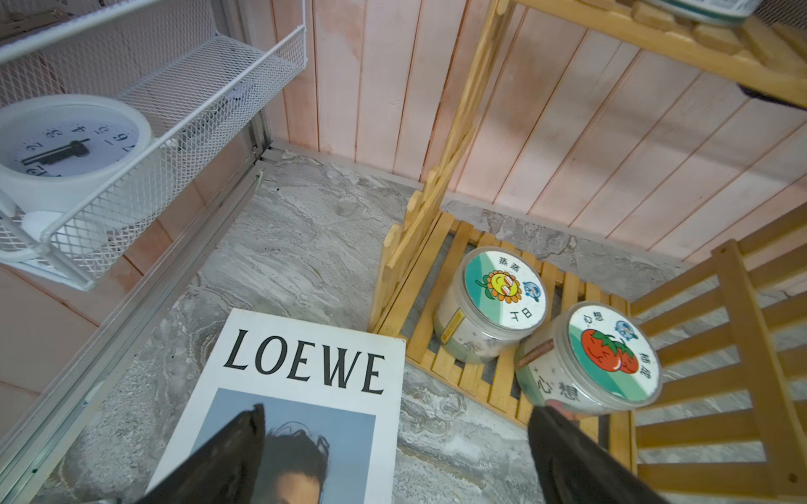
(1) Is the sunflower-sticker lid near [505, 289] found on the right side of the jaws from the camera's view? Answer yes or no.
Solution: Yes.
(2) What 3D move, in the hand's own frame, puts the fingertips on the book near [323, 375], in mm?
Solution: Using the gripper's own axes, the move from the fingertips to the book near [323, 375] is 64 millimeters to the left, 111 millimeters down and 116 millimeters forward.
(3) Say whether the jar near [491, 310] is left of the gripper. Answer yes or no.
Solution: No.
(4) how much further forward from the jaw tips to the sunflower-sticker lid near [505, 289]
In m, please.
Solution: Approximately 0.14 meters.
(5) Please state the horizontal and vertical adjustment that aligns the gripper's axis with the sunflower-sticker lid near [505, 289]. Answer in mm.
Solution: It's 95 millimeters to the right and 46 millimeters down.
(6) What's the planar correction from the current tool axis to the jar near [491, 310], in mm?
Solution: The alignment correction needed for the jar near [491, 310] in gripper coordinates is 79 millimeters to the right and 54 millimeters down.
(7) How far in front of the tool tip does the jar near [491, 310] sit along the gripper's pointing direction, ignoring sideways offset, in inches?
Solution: The jar near [491, 310] is 5 inches ahead.
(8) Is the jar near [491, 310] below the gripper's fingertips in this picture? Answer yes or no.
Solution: No.
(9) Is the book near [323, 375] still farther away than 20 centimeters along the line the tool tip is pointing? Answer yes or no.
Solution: No.
